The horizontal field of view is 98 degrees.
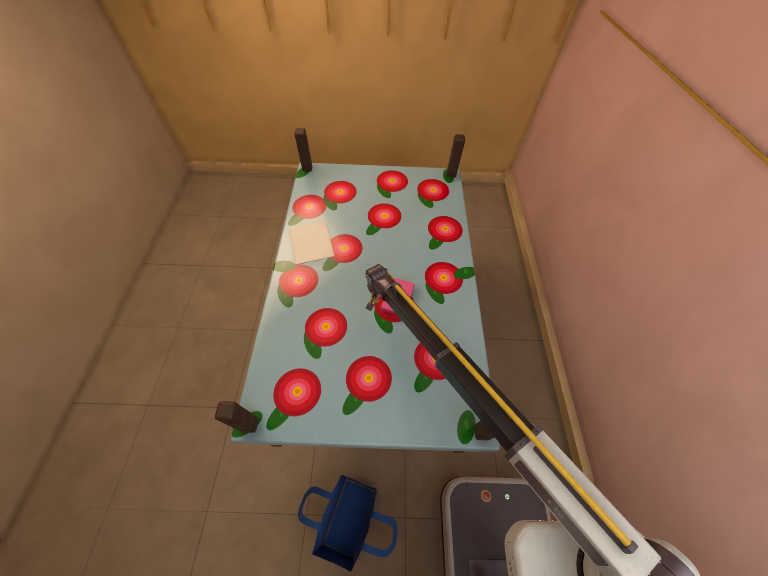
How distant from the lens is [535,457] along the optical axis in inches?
30.95

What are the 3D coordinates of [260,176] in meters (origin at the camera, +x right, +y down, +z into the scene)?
(-1.113, -1.004, 2.992)

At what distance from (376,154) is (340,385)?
2.196 metres

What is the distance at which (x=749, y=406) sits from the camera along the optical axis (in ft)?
3.261

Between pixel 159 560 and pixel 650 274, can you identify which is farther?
pixel 159 560

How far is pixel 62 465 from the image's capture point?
1764mm

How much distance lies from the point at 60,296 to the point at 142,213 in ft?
2.776

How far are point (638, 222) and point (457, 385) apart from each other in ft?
3.870

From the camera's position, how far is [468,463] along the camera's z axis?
1.818m

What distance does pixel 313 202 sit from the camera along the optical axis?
1.793 m

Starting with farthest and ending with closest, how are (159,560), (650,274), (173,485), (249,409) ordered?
(173,485) → (159,560) → (650,274) → (249,409)

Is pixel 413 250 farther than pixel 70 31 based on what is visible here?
No

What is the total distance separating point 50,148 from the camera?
1.756 meters

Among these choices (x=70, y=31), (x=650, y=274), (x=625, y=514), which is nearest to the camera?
(x=650, y=274)

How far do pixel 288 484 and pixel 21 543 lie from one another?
1.257m

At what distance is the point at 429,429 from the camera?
120.4 centimetres

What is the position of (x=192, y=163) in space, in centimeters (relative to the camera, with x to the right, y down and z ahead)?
(-169.6, -110.2, 294.1)

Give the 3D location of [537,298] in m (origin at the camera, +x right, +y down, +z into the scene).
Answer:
(1.050, 0.072, 2.271)

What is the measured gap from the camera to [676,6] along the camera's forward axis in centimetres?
130.0

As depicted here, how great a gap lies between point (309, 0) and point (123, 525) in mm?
3019

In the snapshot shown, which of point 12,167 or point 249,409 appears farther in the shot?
point 12,167

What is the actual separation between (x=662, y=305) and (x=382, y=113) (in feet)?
7.148

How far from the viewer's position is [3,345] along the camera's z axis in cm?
157.0
